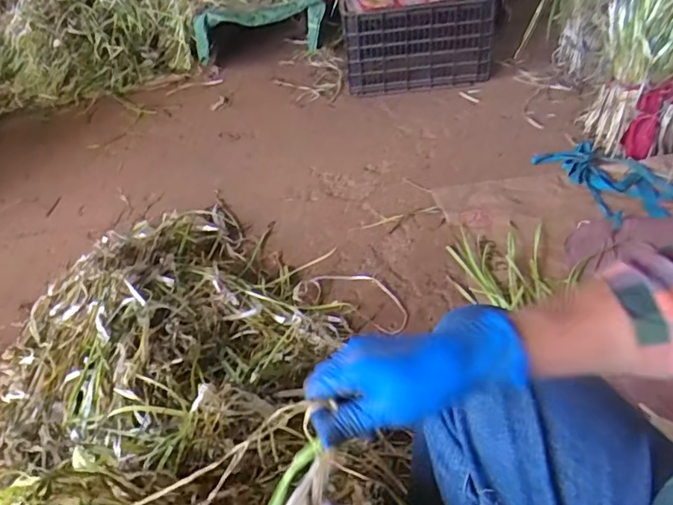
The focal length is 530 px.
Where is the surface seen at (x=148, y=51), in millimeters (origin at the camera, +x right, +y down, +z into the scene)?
(-729, -776, 2032)

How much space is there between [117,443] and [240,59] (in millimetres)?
1624

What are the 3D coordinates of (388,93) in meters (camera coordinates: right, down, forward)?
(0.179, -0.545, 1.830)

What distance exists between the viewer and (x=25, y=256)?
1.311 m

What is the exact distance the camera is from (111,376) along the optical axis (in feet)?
2.980

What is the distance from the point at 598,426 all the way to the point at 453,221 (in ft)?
2.775

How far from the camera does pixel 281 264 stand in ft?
3.958

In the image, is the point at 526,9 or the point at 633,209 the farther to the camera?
the point at 526,9

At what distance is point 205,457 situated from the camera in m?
0.798

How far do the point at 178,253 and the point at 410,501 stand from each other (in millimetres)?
714

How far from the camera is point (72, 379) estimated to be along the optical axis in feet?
2.980

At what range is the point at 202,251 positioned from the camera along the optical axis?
1.228 metres

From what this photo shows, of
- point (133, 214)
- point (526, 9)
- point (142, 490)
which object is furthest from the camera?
point (526, 9)

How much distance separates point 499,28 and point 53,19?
1632mm

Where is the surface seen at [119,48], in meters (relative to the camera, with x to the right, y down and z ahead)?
(-0.826, -0.773, 1.991)

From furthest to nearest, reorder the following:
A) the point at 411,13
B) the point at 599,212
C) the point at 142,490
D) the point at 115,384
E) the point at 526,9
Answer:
the point at 526,9
the point at 411,13
the point at 599,212
the point at 115,384
the point at 142,490

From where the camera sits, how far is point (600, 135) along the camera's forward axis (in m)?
1.397

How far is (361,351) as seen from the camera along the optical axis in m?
0.356

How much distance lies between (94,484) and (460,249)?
887mm

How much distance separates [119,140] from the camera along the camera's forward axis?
1.720m

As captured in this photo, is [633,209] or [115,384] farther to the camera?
[633,209]

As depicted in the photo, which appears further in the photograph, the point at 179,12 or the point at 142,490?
the point at 179,12

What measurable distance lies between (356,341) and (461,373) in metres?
0.072
